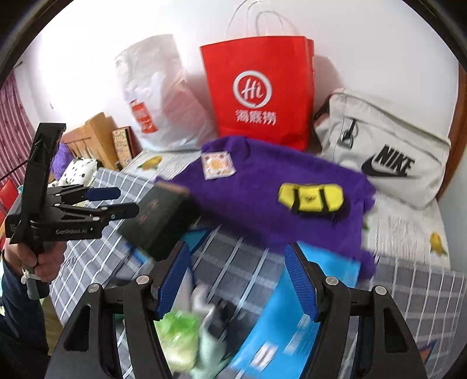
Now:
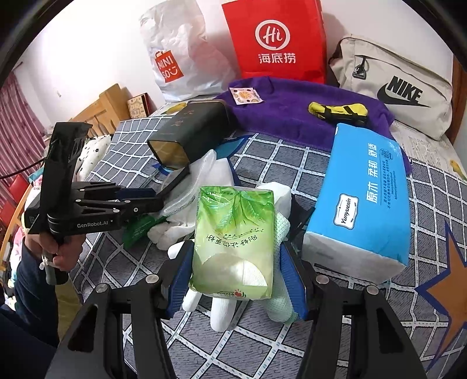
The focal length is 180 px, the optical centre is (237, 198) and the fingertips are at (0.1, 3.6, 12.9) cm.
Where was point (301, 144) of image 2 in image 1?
[261, 245]
